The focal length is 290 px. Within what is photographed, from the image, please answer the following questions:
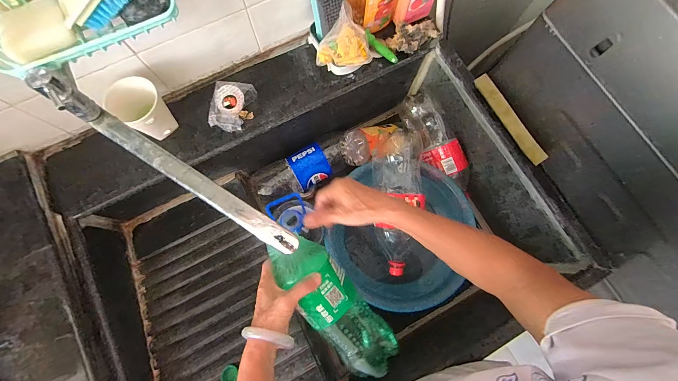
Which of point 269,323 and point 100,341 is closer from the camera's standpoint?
point 269,323

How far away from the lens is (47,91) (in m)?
0.32

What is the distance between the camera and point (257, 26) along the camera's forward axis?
1.812 feet

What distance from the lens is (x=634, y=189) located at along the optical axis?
442mm

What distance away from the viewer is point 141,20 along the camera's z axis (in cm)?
33.7

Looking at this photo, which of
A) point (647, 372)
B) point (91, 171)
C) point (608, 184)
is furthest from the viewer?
point (91, 171)

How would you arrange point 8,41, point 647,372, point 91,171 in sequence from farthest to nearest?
point 91,171, point 8,41, point 647,372

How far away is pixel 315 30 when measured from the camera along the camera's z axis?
0.60 meters

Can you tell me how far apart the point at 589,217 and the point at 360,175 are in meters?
0.45

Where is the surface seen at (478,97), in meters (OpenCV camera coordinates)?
(0.296, -0.199, 0.611)

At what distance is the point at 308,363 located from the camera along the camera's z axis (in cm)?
53.1

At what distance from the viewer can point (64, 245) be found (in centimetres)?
51.0

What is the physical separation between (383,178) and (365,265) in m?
0.21

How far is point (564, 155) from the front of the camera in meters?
0.52

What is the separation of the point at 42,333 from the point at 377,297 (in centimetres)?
59.3

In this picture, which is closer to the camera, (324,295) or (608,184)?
(324,295)

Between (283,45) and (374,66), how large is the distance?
7.94 inches

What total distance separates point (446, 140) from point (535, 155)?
0.21 meters

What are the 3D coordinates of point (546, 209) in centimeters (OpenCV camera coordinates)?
(42.0, 3.9, 58.0)

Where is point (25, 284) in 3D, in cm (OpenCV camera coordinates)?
(-51.7, 15.5, 47.3)

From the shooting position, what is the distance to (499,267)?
0.35m

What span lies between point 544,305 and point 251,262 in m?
0.52
